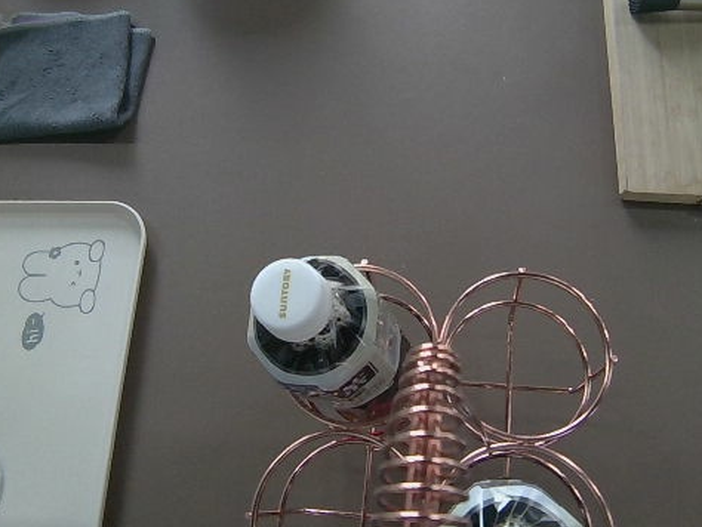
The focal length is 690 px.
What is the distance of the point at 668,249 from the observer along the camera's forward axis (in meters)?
0.525

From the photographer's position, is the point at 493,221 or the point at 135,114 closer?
the point at 493,221

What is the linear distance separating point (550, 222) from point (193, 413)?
1.004ft

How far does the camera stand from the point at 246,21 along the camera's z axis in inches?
24.48

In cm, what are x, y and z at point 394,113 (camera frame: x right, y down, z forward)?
(3.7, -12.8, 58.0)

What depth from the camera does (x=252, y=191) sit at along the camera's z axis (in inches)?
22.11

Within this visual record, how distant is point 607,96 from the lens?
1.888ft

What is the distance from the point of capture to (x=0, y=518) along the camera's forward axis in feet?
1.585

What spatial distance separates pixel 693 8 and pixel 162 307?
1.662 feet

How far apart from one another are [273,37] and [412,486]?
0.451m

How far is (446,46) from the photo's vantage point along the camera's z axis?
601 mm

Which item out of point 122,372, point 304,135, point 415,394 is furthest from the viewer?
point 304,135

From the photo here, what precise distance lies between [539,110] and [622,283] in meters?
0.162

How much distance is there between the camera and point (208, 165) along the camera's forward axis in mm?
573

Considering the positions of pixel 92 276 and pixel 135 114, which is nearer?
pixel 92 276

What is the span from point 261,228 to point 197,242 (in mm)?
51

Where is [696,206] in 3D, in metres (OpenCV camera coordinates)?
(0.272, -0.045, 0.536)

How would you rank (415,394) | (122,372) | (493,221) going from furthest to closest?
(493,221)
(122,372)
(415,394)

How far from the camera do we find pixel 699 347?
499mm

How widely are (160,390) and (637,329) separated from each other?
352 millimetres

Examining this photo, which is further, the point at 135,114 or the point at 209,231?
the point at 135,114

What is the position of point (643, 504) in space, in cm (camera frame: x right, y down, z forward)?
(19.6, 16.1, 46.5)

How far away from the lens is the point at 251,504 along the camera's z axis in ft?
1.572
